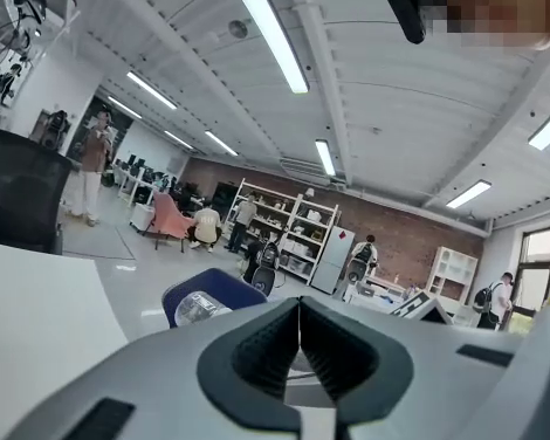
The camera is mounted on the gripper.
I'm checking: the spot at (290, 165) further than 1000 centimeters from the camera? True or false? false
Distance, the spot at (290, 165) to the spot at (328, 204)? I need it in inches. Around 56.7 inches, point to point.
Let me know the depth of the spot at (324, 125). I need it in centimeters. Roughly 265.0 centimeters.
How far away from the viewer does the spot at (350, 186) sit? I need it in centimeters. The spot at (350, 186) sits about 430.3 centimeters away.
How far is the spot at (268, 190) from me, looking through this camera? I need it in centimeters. Roughly 476.7 centimeters from the viewpoint.
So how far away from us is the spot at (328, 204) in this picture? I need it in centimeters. 456.6 centimeters.
